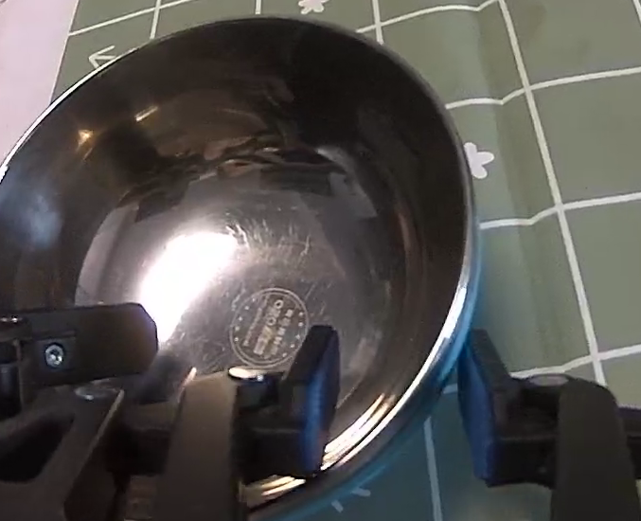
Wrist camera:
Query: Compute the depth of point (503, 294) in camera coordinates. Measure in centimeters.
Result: 20.1cm
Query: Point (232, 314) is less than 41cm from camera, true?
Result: yes
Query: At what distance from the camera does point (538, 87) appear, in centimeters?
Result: 22.8cm
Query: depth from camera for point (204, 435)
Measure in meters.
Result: 0.084m
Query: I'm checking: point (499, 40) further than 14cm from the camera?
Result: yes
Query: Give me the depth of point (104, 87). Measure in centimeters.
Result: 16.7cm
